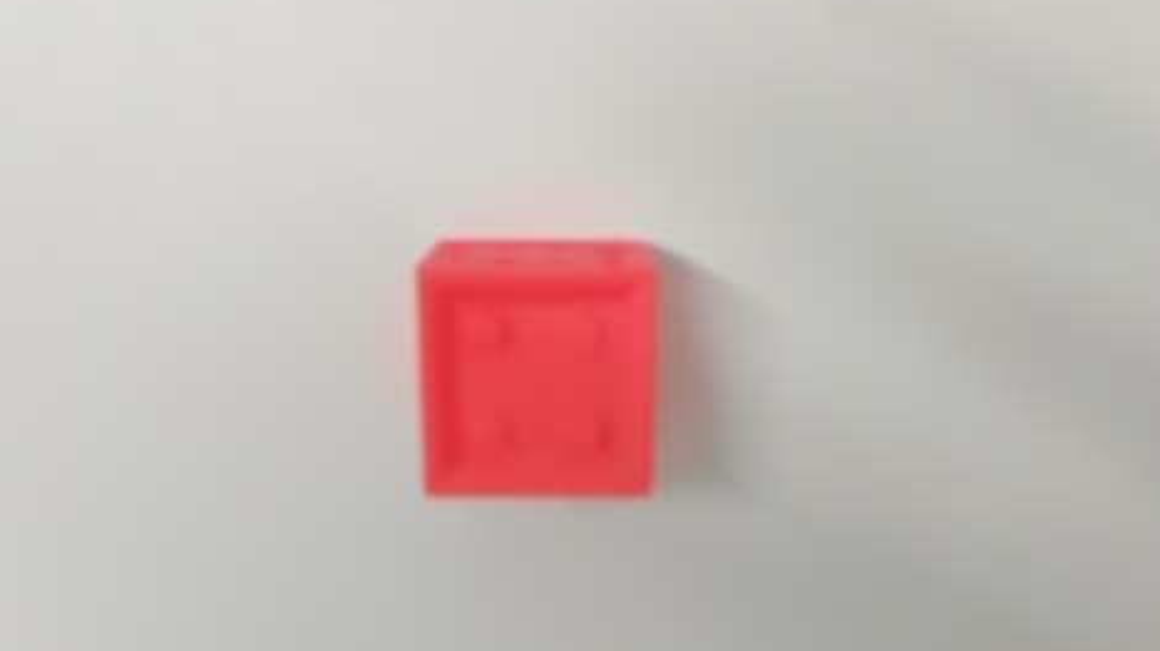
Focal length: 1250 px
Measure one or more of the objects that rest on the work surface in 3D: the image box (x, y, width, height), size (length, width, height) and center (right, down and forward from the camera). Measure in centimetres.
1. red plastic box: [417, 241, 241, 256], [5.4, 5.2, 4.9], [-1.0, 0.8, 30.3] cm

